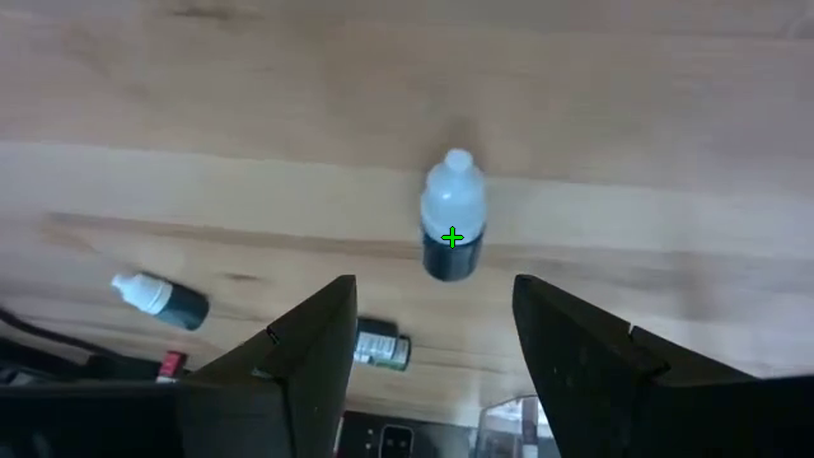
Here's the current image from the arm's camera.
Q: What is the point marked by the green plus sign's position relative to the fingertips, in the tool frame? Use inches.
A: right 0.1 inches; up 0.6 inches; forward 0.3 inches
